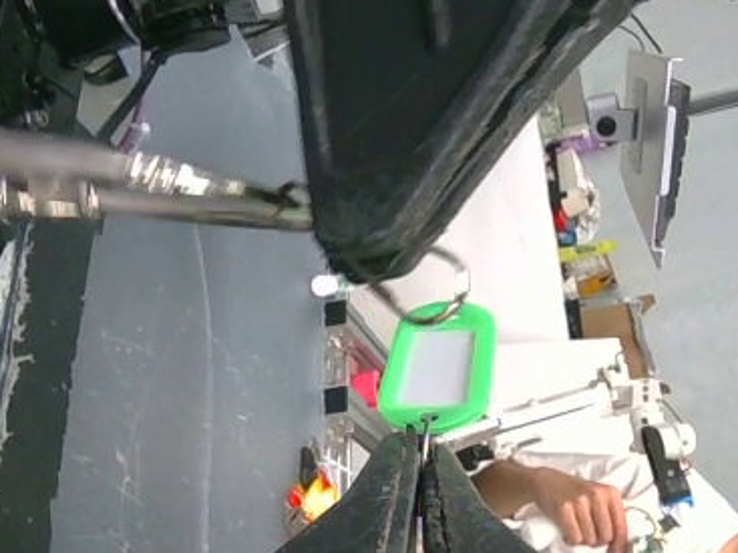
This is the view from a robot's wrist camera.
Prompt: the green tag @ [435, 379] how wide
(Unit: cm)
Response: I'd put it at 2.1 centimeters.

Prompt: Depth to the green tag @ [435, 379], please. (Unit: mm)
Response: The camera is 154 millimeters from the green tag @ [435, 379].

